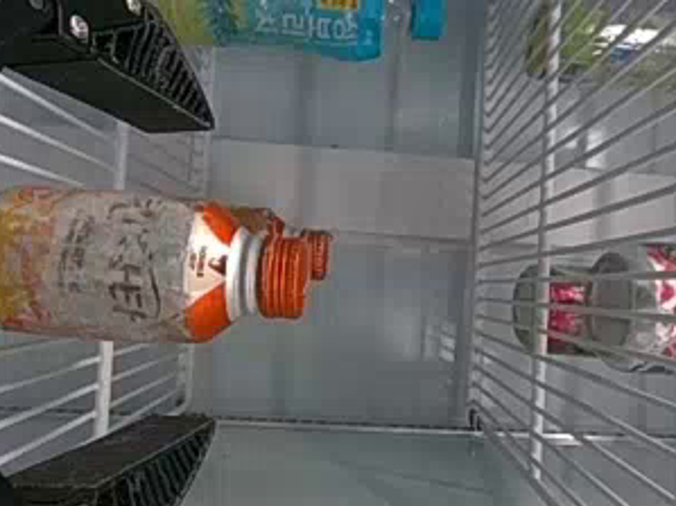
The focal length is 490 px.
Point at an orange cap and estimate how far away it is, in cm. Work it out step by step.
Position in the image: (283, 267)
Opposite edges: (284, 238), (284, 317)
Size in the image = 317 − 238 = 79 px
Real size ≈ 3.6 cm
Distance from the camera = focal length × real size ÷ size in the image = 490 × 3.6 ÷ 79 = 22.3 cm
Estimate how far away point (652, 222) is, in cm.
51.8
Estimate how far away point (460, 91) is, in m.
0.527
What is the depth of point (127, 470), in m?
0.129
